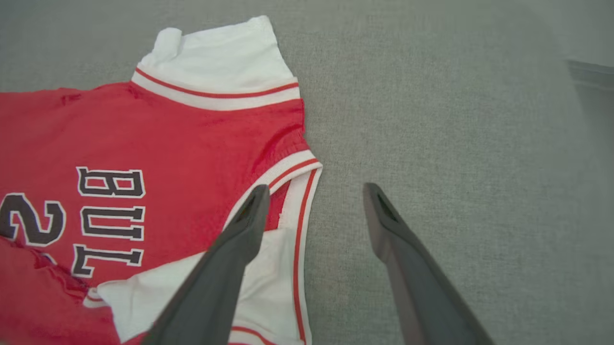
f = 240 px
Please tell me the depth of the garment at (168,133) as seen from the camera.
Options: 207 millimetres | 368 millimetres
207 millimetres
How far does point (46,257) lie from the point of view of this shot?
Options: 98 millimetres | 184 millimetres | 52 millimetres | 28 millimetres
184 millimetres
What's the z-distance of point (364,315) from the camera?
Options: 346 millimetres | 161 millimetres | 75 millimetres
161 millimetres
